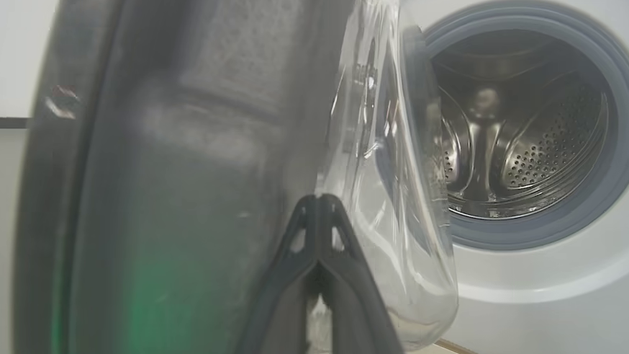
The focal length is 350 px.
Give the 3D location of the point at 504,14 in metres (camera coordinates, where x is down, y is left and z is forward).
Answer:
(-0.201, -0.235, 0.415)

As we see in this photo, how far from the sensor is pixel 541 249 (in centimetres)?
49.0

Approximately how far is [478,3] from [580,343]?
19.68 inches

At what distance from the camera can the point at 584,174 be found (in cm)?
44.3

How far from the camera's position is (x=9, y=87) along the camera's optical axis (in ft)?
4.035

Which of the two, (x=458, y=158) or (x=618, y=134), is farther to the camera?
(x=458, y=158)

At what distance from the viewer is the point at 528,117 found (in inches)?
29.23

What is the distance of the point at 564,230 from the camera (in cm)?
46.7

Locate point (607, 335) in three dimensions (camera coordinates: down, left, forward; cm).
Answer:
(22.5, -41.5, 47.2)

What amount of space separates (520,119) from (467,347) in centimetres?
48.9

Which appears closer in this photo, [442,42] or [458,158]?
[442,42]

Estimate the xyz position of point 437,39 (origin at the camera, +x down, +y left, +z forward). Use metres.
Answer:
(-0.181, -0.162, 0.452)

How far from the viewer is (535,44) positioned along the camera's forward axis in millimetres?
423

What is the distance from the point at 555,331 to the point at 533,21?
0.436 metres

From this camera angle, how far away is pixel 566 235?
1.538 feet

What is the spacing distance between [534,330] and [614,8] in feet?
1.467

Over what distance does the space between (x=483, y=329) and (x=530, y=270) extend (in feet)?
0.400

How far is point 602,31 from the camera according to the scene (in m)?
0.382

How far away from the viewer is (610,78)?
15.30 inches

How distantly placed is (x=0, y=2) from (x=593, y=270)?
1670mm
